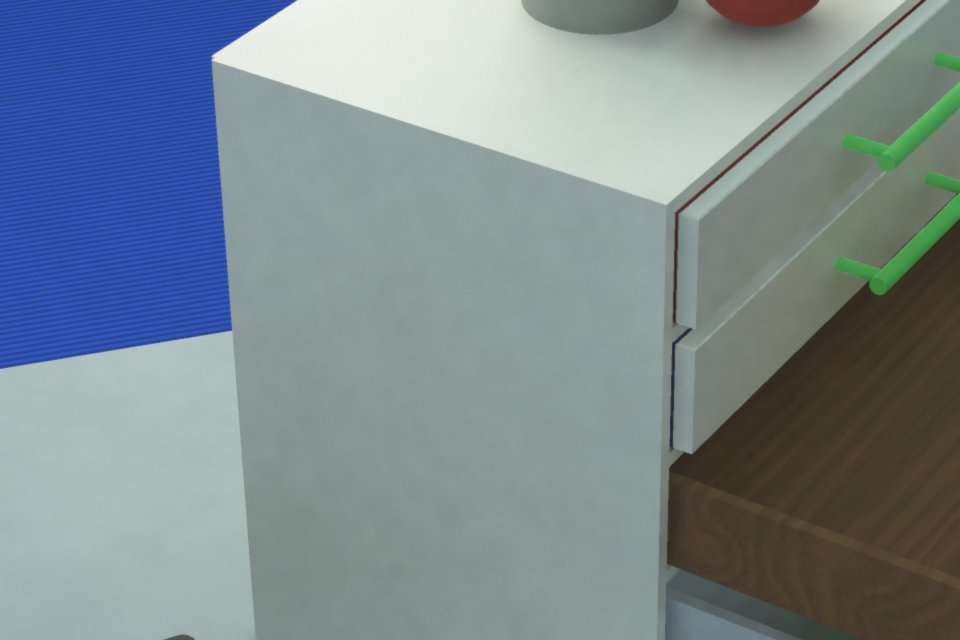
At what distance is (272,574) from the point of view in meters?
1.786

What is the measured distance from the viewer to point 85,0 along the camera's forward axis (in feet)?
13.712

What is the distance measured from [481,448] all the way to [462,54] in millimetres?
221

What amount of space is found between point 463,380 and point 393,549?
15.1 cm

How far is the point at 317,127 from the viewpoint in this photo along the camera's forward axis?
1577mm

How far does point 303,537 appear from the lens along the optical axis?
5.747 feet

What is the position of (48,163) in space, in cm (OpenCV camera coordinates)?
(-56.6, -20.5, 378.7)

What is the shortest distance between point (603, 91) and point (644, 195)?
0.369 feet

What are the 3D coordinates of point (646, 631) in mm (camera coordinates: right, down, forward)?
(93, 175, 1619)

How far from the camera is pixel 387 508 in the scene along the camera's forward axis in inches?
66.73

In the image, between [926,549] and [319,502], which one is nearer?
[926,549]

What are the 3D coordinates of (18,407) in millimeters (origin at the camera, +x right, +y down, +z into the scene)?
(-327, 62, 2042)

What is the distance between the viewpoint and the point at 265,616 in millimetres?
1810

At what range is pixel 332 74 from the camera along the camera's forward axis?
1.584 m

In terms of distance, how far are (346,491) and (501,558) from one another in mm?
110

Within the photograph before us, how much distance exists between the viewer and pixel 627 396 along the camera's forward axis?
154.1 centimetres

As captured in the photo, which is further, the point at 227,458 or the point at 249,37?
the point at 227,458

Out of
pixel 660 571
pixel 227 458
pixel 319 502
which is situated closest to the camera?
pixel 660 571

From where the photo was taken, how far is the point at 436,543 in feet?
5.528

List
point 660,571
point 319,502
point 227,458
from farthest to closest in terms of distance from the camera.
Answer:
1. point 227,458
2. point 319,502
3. point 660,571

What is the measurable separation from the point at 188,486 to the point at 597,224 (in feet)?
1.828

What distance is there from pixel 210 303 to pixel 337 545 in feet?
5.852

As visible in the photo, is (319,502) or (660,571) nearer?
(660,571)
